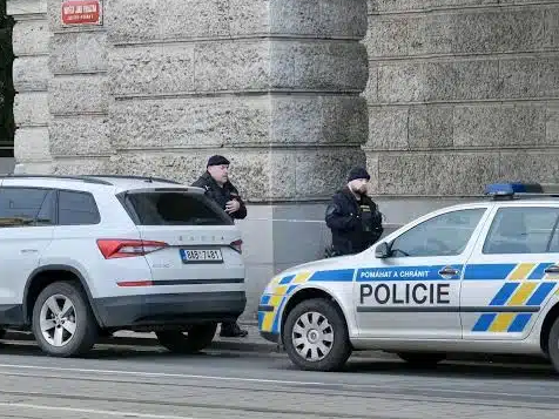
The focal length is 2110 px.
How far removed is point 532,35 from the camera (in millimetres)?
24354

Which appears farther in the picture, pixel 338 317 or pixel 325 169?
pixel 325 169

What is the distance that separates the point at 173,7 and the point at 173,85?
0.78 metres

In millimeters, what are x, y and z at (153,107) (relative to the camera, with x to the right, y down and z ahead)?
(-1285, -1040, 21465)

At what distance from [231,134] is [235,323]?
2662mm

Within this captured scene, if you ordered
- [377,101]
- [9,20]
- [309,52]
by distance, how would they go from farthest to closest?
[9,20] > [377,101] > [309,52]

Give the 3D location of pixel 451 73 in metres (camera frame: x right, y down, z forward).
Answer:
(2.04, -1.62, 25.04)

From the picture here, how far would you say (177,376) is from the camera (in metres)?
15.8

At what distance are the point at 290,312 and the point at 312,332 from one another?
248 mm

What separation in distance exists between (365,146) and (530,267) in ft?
34.5

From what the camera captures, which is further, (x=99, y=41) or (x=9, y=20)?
(x=9, y=20)

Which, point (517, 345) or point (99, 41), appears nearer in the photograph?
point (517, 345)

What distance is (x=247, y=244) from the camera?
20.6 m

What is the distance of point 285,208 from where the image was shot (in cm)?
2064

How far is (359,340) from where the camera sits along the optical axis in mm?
16129

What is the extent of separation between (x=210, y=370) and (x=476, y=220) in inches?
97.8

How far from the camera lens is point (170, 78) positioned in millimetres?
21323

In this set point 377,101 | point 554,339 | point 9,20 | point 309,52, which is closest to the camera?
point 554,339

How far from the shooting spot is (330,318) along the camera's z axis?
16.3m

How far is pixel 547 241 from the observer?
15.2 meters

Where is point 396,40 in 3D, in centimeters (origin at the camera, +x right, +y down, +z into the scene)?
(141, -204, 2543)

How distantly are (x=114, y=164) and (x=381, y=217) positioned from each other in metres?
4.19

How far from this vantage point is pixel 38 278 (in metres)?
18.0
